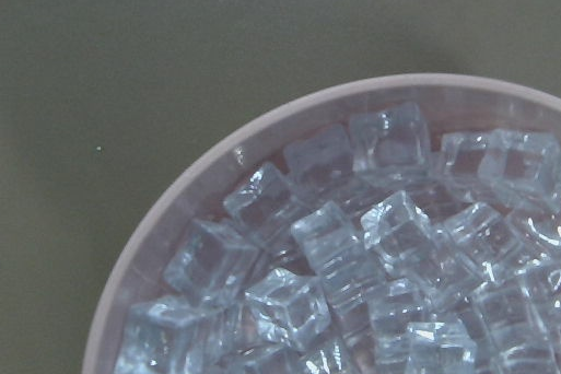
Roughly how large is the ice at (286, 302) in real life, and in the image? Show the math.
Physical size ≈ 3.5 cm
Opposite edges: (273, 269), (306, 349)
Size in pixels = sqrt((306 - 273)^2 + (349 - 269)^2) = 87 px
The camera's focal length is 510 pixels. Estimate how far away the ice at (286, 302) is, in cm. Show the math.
Distance = focal length * physical size / size in pixels = 510 * 3.5 / 87 = 20.5 cm
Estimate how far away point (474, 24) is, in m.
0.242
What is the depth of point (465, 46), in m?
0.242
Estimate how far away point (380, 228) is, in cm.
19.3
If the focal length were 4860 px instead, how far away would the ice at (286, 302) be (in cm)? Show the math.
Distance = focal length * physical size / size in pixels = 4860 * 3.5 / 87 = 195.5 cm
